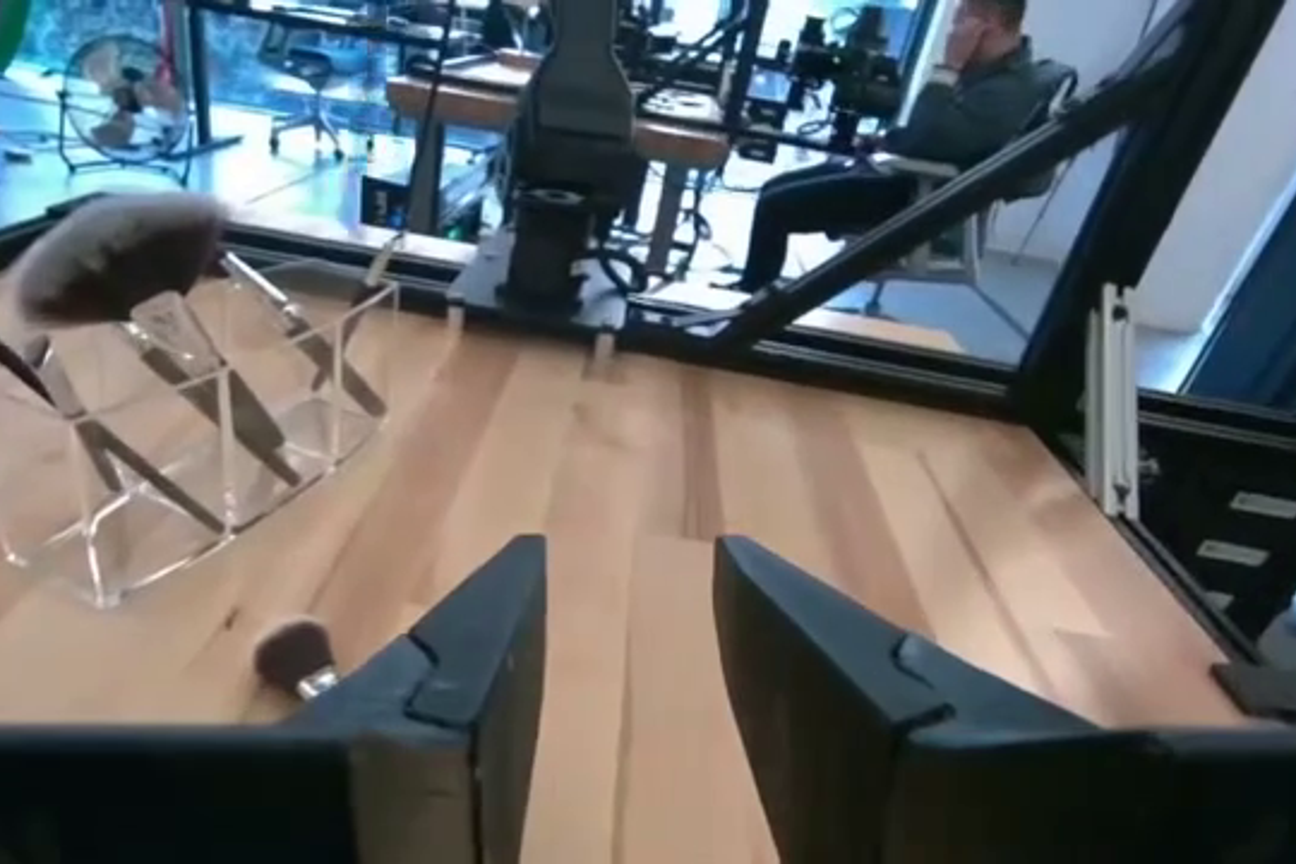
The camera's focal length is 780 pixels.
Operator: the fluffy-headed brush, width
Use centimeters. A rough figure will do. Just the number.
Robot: 4
